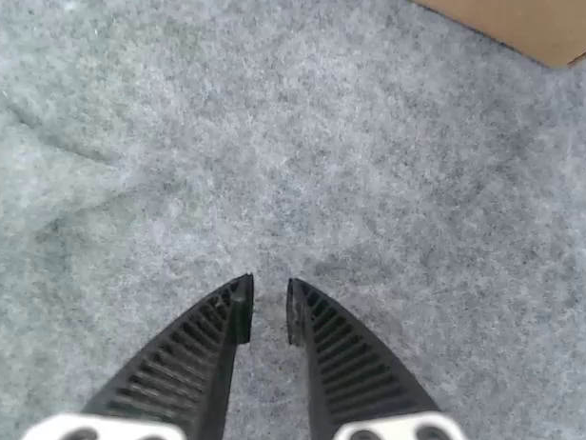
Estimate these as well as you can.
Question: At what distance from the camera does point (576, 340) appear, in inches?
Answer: around 7.2 inches

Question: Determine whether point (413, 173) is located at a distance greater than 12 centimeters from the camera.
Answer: yes

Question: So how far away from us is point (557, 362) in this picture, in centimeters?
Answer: around 18.2 centimeters

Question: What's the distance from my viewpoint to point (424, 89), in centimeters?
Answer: around 18.6 centimeters

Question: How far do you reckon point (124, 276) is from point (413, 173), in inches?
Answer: around 4.9 inches

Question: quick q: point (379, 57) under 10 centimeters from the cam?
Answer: no

